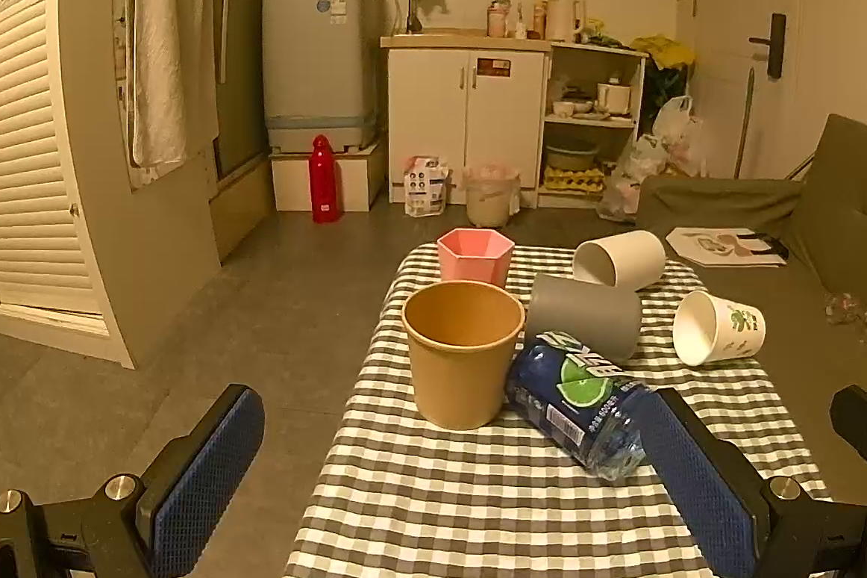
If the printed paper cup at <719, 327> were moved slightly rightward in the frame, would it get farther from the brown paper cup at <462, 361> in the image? yes
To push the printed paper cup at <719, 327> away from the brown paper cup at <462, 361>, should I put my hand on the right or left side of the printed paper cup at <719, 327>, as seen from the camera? left
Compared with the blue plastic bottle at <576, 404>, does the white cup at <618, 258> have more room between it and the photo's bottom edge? yes
